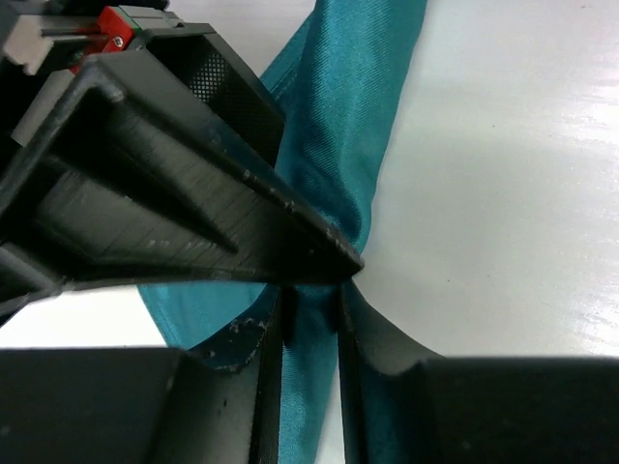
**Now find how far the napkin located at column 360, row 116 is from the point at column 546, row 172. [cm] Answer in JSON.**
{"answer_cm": 6.1}

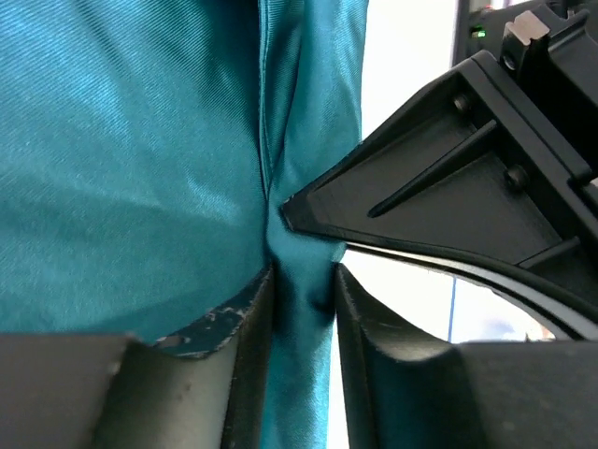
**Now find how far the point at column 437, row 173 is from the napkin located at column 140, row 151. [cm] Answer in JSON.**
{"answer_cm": 9.2}

